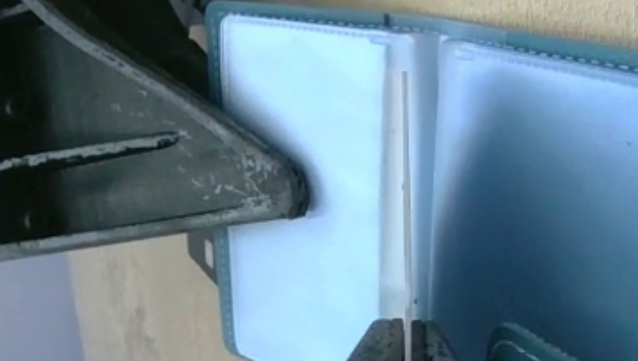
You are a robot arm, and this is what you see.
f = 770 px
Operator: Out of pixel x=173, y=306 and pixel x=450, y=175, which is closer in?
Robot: pixel x=450, y=175
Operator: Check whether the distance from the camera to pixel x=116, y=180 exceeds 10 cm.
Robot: yes
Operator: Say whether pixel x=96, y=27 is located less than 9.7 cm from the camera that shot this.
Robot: no
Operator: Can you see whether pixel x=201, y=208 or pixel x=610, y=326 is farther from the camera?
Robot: pixel x=201, y=208
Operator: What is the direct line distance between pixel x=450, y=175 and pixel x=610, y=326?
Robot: 4.6 cm
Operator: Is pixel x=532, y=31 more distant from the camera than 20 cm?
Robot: no
